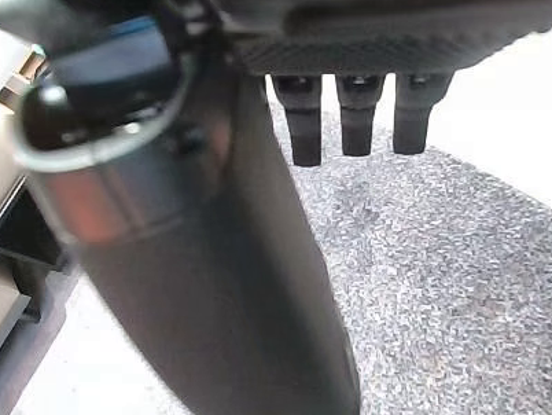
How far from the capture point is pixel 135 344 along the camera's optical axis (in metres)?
0.077

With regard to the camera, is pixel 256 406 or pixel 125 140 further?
pixel 256 406

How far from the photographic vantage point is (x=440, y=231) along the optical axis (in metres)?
0.404

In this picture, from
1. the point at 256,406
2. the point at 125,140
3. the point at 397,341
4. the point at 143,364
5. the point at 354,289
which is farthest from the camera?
the point at 143,364

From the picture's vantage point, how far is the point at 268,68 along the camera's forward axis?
0.067 meters

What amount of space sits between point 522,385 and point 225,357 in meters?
0.320

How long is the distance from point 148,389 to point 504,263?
0.492 meters

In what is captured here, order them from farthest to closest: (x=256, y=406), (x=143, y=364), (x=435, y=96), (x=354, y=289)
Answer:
(x=143, y=364) → (x=354, y=289) → (x=435, y=96) → (x=256, y=406)

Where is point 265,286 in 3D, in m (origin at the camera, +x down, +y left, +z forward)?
(0.013, 0.002, 0.072)

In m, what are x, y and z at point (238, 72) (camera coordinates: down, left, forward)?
(-0.021, 0.006, 0.062)

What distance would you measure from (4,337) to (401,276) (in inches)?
31.11

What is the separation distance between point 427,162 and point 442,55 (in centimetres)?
41.5

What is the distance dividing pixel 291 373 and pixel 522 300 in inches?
12.56

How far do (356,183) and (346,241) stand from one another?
0.255 ft

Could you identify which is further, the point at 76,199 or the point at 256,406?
the point at 256,406

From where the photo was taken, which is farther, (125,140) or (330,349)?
(330,349)

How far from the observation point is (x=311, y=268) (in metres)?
0.083

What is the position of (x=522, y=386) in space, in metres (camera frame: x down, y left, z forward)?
(0.136, -0.187, 0.302)

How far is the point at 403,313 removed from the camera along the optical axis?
39.6 centimetres

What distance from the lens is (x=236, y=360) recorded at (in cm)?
7.4

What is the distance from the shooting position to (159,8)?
0.179 ft

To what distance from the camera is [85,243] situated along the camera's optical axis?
0.064m

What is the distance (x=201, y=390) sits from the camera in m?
0.078
